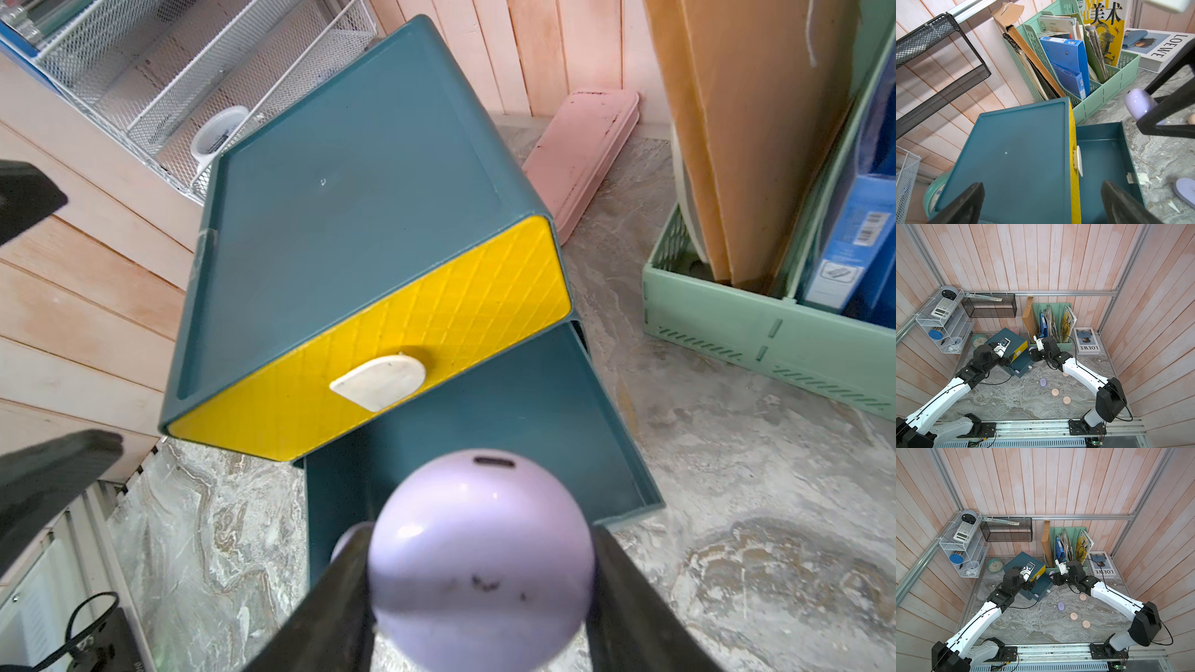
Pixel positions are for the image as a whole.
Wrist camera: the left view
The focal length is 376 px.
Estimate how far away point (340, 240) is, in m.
0.182
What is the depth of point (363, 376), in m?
0.165
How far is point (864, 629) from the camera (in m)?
0.212
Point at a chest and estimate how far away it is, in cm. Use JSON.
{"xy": [345, 192], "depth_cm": 20.0}
